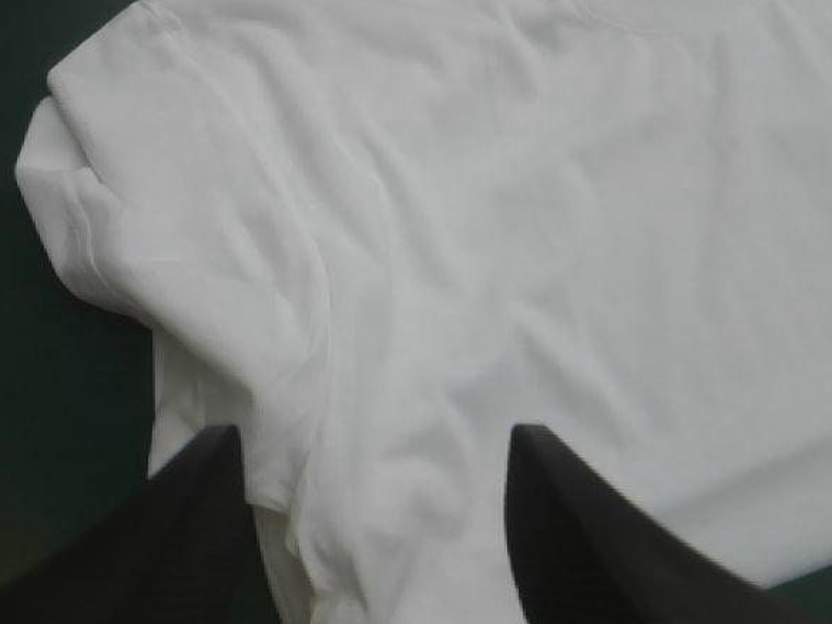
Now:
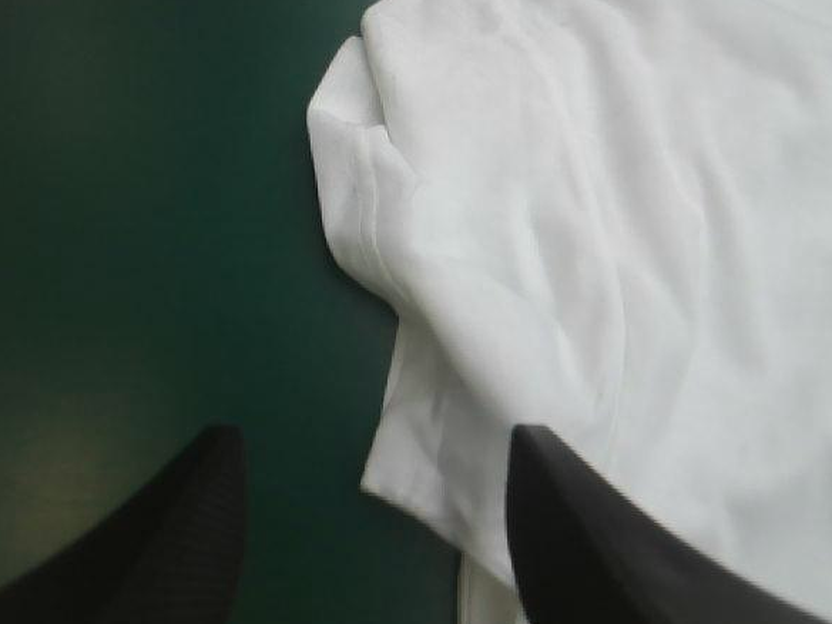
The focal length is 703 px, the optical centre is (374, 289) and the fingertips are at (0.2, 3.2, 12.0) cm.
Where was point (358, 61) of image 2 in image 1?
[53, 118]
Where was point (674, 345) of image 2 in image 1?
[374, 285]
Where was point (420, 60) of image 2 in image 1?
[108, 105]
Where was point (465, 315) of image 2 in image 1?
[183, 304]
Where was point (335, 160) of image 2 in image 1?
[48, 206]
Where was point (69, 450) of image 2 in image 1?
out of view
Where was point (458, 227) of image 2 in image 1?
[168, 236]
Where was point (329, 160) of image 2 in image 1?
[43, 207]
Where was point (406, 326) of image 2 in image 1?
[156, 334]
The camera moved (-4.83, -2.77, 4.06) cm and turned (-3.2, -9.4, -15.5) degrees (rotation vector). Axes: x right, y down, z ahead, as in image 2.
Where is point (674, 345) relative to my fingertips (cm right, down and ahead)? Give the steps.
In image 1: (374, 285)
Lens distortion: small
With the camera's turn undone = (374, 285) rotated by (3.2, 9.4, 15.5) degrees = (496, 262)
Disparity in x = 496 - 674 = -178 px
Pixels from centre = 496 - 374 = 122 px
Depth = (focal length * move right - pixels from centre * move ahead) / disparity = (703 * (-4.83) - 122 * 4.06) / (-178) = (-3395.49 - 495.32) / (-178) = -3890.81 / (-178) = 21.9 cm
Right of the camera = (x - centre x) * depth / focal length = (674 - 374) * 21.9 / 703 = 9.3 cm
Down from the camera = (y - centre y) * depth / focal length = (345 - 289) * 21.9 / 703 = 1.7 cm
From the fingertips = (right, down, depth) - fingertips = (9.3, 1.7, 21.9) - (0.2, 3.2, 12.0) = (9.1, -1.5, 9.9) cm
Between the fingers? no
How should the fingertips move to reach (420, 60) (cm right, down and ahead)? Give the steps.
In image 1: (108, 105)
Lens distortion: small
With the camera's turn undone = (108, 105) rotated by (3.2, 9.4, 15.5) degrees = (290, 23)
Disparity in x = 290 - 420 = -130 px
Pixels from centre = 290 - 374 = -84 px
Depth = (focal length * move right - pixels from centre * move ahead) / disparity = (703 * (-4.83) - (-84) * 4.06) / (-130) = (-3395.49 - (-341.04)) / (-130) = -3054.45 / (-130) = 23.5 cm
Right of the camera = (x - centre x) * depth / focal length = (420 - 374) * 23.5 / 703 = 1.5 cm
Down from the camera = (y - centre y) * depth / focal length = (60 - 289) * 23.5 / 703 = -7.7 cm
From the fingertips = (right, down, depth) - fingertips = (1.5, -7.7, 23.5) - (0.2, 3.2, 12.0) = (1.3, -10.9, 11.5) cm
Between the fingers? no
